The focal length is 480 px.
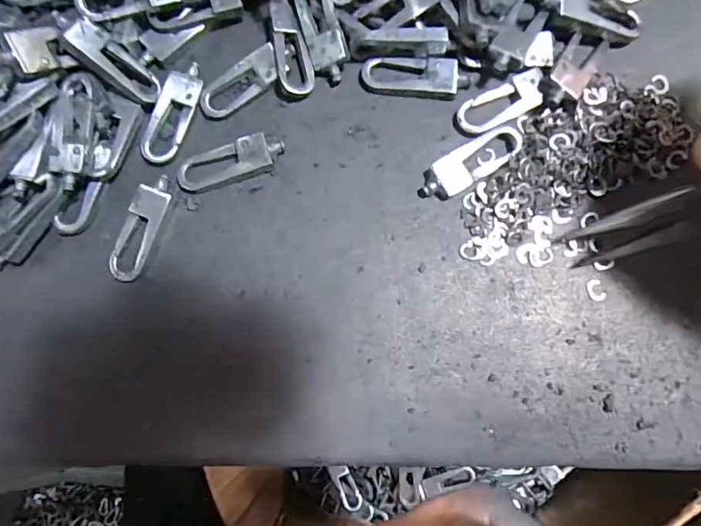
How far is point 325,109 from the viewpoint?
0.200 m

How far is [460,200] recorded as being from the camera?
0.628 feet

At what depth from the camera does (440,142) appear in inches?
7.75

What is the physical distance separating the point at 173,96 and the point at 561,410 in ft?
0.645

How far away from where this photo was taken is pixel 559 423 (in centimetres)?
18.1

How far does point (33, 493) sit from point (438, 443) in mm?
828

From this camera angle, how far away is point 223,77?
199 millimetres

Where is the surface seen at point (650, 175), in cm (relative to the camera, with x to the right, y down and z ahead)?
(11.7, -3.4, 18.9)

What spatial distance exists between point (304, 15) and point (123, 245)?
11.8cm

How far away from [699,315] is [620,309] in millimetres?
29

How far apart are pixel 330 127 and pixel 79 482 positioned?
2.629 feet

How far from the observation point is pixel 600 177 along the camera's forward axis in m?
0.189

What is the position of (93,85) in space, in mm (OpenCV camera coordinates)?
(-101, -70, 189)

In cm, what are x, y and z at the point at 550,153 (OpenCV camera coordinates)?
(7.7, -4.2, 18.6)

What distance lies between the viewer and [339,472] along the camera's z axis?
1.213 ft

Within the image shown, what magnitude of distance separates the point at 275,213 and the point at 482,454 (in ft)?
0.404

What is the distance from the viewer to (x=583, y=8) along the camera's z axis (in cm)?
19.0

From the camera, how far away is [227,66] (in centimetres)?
20.0
